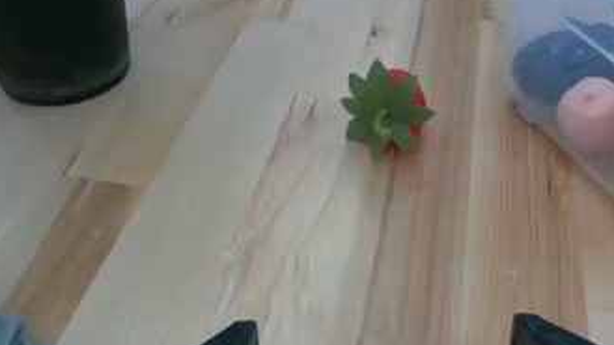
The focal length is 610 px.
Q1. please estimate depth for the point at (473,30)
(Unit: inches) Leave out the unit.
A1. 13.9

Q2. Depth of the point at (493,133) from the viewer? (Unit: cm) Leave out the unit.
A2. 28.2

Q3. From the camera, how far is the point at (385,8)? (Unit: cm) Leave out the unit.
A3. 37.1

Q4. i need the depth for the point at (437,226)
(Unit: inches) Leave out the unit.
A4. 9.4

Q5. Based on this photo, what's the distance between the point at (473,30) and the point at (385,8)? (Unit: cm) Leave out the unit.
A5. 5.4

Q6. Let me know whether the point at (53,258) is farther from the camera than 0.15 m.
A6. Yes

